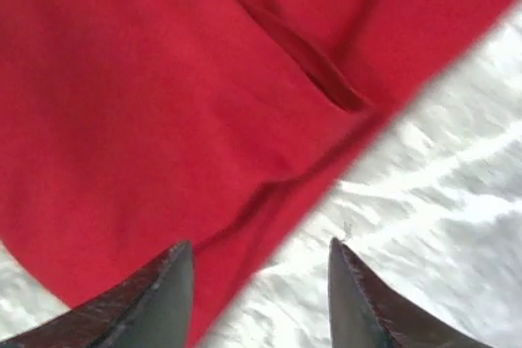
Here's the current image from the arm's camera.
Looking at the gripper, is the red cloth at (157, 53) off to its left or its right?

left

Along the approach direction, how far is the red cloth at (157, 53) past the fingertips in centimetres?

14.4 centimetres

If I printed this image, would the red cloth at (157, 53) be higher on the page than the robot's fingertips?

yes

